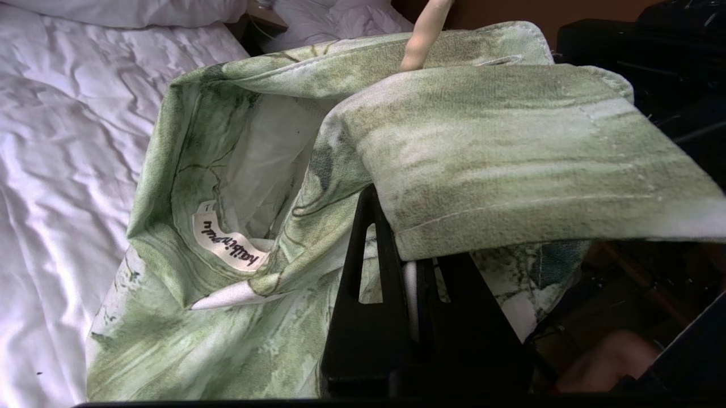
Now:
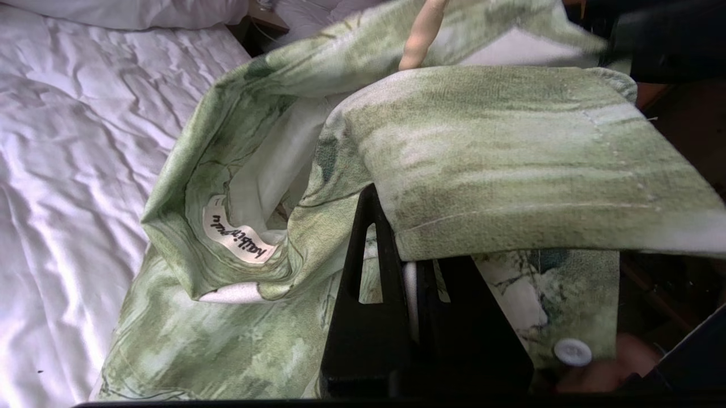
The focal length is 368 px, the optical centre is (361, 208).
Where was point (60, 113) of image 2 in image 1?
[58, 112]
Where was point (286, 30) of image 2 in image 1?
[284, 28]
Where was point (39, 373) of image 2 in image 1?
[39, 374]
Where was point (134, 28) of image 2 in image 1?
[132, 26]
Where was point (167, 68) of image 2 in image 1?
[165, 66]
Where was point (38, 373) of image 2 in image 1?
[38, 374]
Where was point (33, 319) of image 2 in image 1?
[32, 320]
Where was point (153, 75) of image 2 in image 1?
[152, 74]
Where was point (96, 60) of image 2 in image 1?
[93, 58]
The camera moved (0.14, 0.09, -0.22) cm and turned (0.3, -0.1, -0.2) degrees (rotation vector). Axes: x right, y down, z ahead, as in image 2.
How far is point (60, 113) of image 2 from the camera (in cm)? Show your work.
Match in image 1: (58, 112)
Lens distortion: small
Corrected for the turn = (58, 112) rotated by (-0.3, 0.1, 0.2) degrees = (60, 113)
Parallax in x = 60 − 60 = 0 px, too small to triangulate
Estimated depth ≈ 52.0 cm
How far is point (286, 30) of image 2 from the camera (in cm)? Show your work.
Match in image 1: (284, 28)
Lens distortion: small
Corrected for the turn = (284, 28) rotated by (-0.3, 0.1, 0.2) degrees = (285, 30)
Parallax in x = 285 − 286 = -1 px, too small to triangulate
Estimated depth ≈ 166.8 cm
